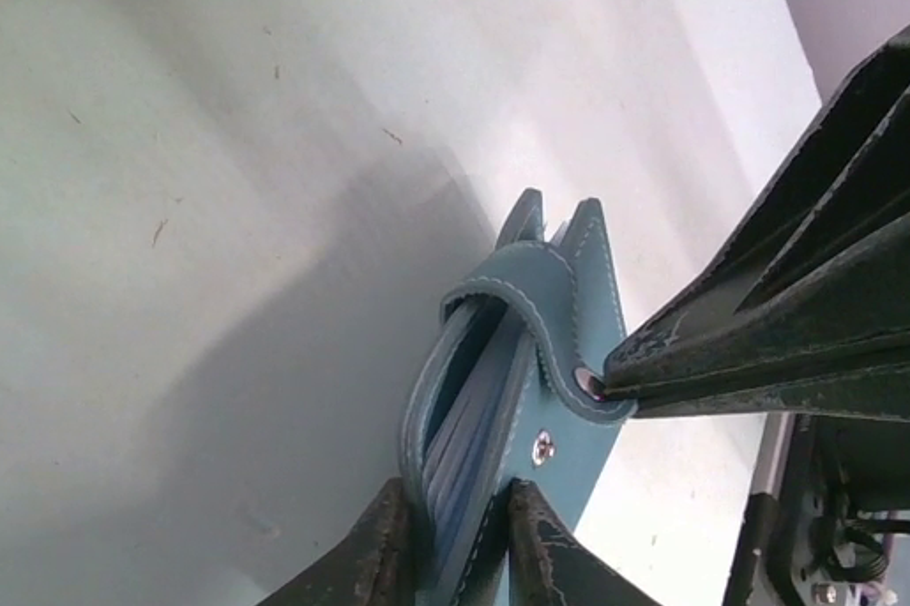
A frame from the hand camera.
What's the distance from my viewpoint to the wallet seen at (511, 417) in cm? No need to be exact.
The picture puts the wallet seen at (511, 417) at a depth of 13 centimeters.
